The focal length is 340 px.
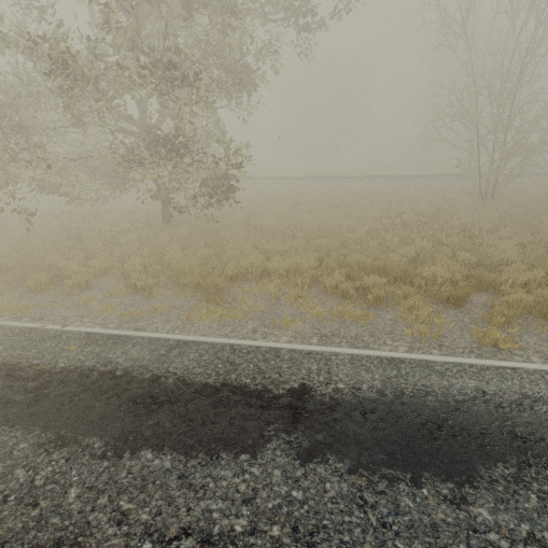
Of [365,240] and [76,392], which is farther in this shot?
[365,240]

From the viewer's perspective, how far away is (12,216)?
17391 millimetres

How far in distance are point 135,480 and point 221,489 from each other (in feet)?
2.81

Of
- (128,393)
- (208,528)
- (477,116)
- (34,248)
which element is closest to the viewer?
(208,528)

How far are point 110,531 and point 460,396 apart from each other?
4.13 meters

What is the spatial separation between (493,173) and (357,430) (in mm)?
19225

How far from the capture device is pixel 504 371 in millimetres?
4888

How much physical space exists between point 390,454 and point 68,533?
302cm

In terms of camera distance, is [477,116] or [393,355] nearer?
[393,355]

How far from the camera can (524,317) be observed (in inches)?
270

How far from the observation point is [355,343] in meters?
5.94

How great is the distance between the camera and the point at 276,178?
31.0 meters

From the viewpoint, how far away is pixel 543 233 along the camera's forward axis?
39.5ft

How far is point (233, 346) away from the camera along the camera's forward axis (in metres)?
5.70

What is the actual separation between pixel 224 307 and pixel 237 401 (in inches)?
135

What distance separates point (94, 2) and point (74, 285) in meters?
10.9

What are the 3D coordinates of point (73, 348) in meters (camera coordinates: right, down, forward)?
(-3.34, 1.25, 5.63)

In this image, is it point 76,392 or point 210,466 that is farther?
point 76,392

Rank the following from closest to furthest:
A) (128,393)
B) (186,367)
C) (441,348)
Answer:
(128,393)
(186,367)
(441,348)

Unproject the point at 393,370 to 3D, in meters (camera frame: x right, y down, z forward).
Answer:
(1.73, 1.41, 4.93)
